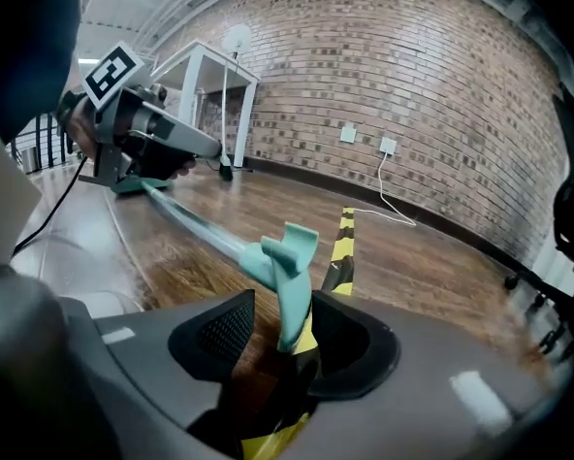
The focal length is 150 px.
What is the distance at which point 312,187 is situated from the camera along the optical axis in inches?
36.22

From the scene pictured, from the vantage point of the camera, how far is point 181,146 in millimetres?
120

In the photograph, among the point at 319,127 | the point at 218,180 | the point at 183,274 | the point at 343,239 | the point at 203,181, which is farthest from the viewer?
the point at 319,127

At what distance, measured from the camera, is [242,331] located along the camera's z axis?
0.089m

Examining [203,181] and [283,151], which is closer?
[203,181]

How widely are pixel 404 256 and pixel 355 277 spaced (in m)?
0.220

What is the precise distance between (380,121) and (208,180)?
1.029 meters

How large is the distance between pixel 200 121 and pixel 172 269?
1770 mm

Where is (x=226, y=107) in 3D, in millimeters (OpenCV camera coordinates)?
(-552, -1117, 1016)

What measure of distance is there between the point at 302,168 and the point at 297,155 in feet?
0.331

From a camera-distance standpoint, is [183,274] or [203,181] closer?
[183,274]

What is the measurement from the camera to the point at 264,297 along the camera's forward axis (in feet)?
0.556

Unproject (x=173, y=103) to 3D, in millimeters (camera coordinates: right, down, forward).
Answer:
(-1574, -1726, 1264)

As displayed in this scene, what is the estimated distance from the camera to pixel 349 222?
47.1cm

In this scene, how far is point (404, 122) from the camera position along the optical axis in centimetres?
60.8

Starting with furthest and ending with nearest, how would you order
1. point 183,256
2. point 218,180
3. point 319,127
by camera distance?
point 319,127 > point 218,180 > point 183,256

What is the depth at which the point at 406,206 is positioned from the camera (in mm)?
778

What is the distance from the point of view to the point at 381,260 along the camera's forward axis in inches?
11.82

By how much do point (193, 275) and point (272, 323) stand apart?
11.6cm

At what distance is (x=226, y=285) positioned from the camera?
0.555 ft

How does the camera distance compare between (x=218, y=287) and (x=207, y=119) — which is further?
(x=207, y=119)

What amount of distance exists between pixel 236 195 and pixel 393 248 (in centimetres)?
52.7

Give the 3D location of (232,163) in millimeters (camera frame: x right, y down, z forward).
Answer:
(-499, -603, 1201)
